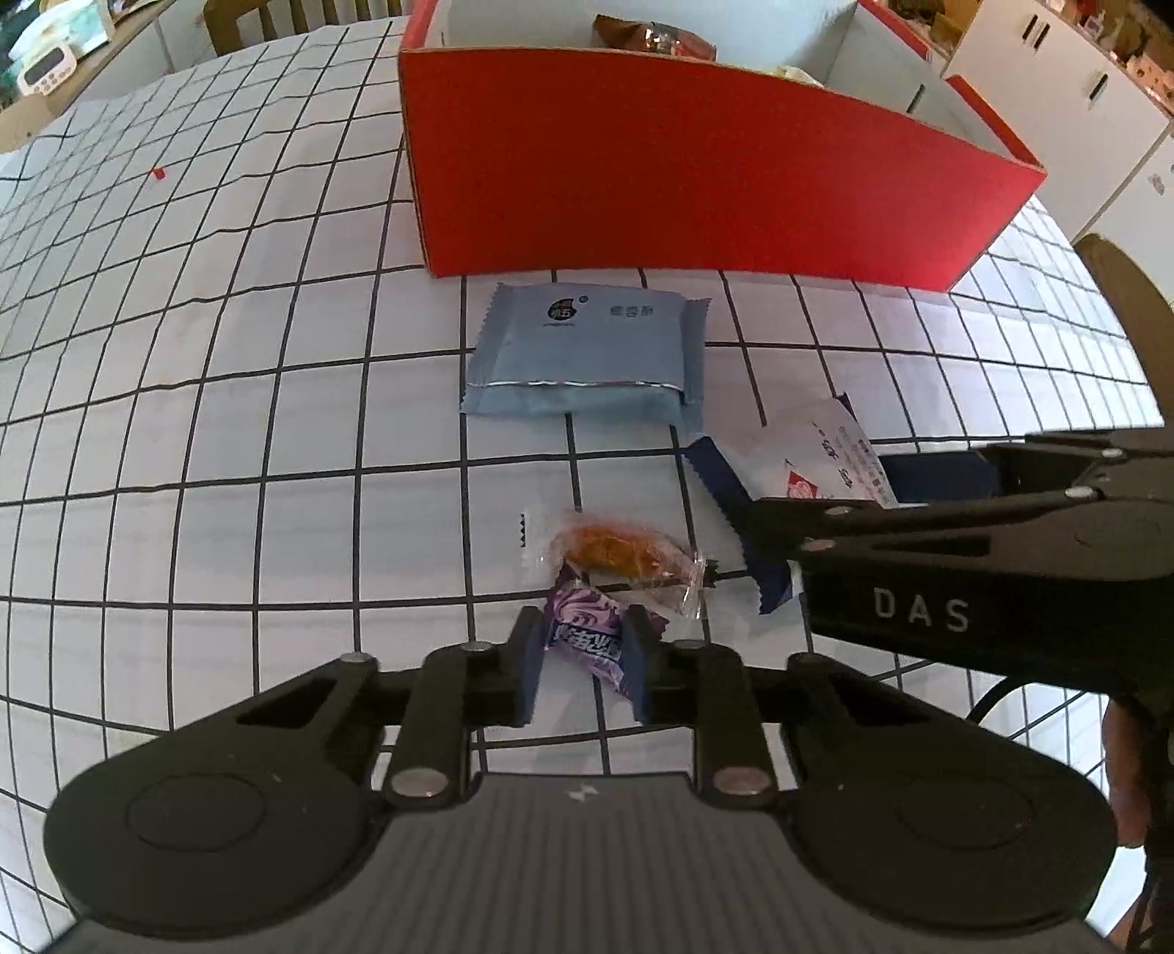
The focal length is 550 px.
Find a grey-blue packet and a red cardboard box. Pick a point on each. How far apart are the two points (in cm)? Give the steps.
Grey-blue packet: pixel (556, 349), depth: about 19.1 cm
Red cardboard box: pixel (548, 153), depth: about 15.8 cm
Offset across the image: about 6.2 cm
Depth offset = 19.1 - 15.8 = 3.3 cm
Distance = sqrt(offset across the image^2 + depth offset^2) = sqrt(6.2^2 + 3.3^2) = 7.0 cm
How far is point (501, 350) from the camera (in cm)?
19.5
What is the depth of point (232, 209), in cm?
22.4
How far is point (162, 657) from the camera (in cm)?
14.9
